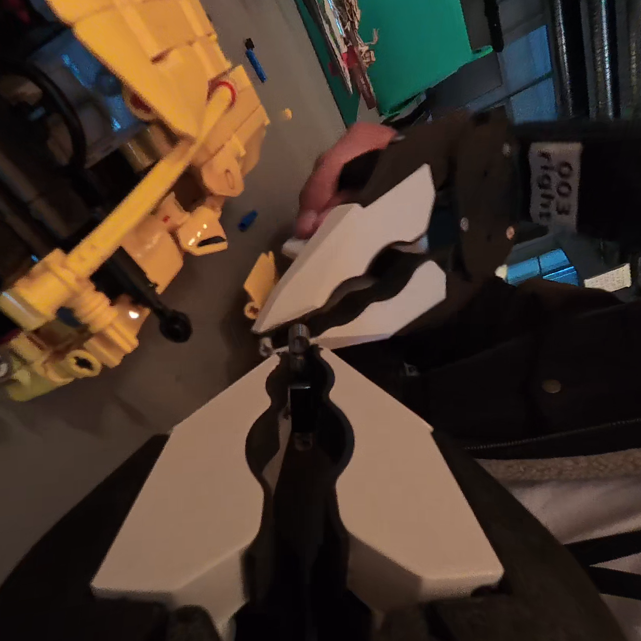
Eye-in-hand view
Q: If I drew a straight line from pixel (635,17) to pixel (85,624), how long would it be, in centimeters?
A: Approximately 589.1cm.
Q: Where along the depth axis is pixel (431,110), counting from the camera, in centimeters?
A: Approximately 540.0cm.
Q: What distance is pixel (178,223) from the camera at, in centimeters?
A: Approximately 12.6cm.
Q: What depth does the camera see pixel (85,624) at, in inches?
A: Approximately 2.0in.
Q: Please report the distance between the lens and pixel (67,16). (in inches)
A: Approximately 2.9in.
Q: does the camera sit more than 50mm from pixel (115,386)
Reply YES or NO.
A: YES.
